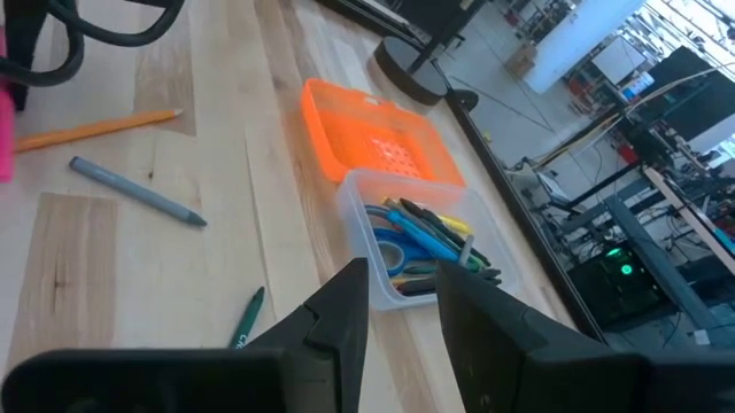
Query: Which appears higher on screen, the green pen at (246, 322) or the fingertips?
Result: The fingertips
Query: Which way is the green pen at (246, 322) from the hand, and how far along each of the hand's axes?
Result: Left 9.0 cm, down 9.8 cm, forward 10.3 cm
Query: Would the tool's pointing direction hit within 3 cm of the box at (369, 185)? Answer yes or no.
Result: No
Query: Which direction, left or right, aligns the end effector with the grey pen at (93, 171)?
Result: Left
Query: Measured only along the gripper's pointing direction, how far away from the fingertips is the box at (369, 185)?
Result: 25.9 cm
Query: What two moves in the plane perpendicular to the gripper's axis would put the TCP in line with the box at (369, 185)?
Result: Left 1.2 cm, down 5.3 cm
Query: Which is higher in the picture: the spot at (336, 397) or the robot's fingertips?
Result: The robot's fingertips
